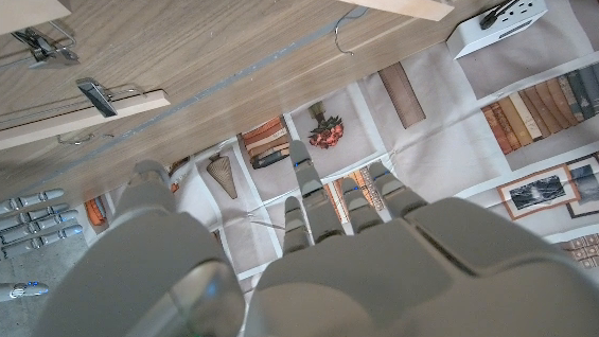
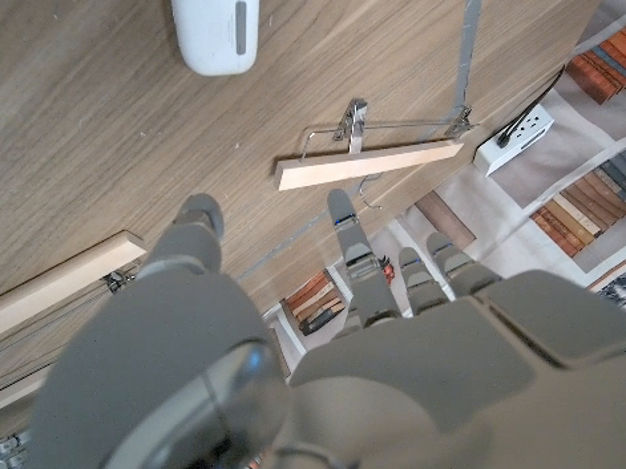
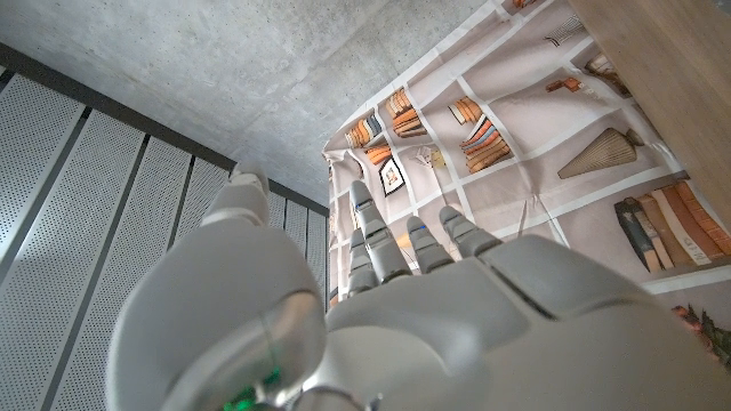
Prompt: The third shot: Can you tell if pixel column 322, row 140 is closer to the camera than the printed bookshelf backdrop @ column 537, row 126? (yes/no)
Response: no

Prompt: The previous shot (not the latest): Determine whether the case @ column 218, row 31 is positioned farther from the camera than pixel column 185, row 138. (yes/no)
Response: no

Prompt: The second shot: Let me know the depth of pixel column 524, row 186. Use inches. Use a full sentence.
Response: The camera is separated from pixel column 524, row 186 by 23.0 inches.

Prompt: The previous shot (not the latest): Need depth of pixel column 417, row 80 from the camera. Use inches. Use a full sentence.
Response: Seen from the camera, pixel column 417, row 80 lies at a depth of 12.4 inches.

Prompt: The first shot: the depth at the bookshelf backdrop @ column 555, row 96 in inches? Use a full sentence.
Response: Measured from the camera, the bookshelf backdrop @ column 555, row 96 is 19.3 inches away.

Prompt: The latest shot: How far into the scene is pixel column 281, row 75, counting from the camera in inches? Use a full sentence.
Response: The estimated depth of pixel column 281, row 75 from the camera is 42.3 inches.

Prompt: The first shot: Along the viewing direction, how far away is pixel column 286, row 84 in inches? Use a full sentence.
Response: Measured from the camera, pixel column 286, row 84 is 18.8 inches away.

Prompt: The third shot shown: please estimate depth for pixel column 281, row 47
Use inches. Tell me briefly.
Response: The depth at pixel column 281, row 47 is 38.6 inches.

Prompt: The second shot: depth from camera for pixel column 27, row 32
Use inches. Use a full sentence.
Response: From the lens, pixel column 27, row 32 is about 5.9 inches away.

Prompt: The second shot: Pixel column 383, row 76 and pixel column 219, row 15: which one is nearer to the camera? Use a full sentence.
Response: Depth-wise, of pixel column 383, row 76 and pixel column 219, row 15, the nearer is pixel column 219, row 15.

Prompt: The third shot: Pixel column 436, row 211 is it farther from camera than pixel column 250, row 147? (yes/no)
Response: no

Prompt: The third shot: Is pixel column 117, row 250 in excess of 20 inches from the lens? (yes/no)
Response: yes

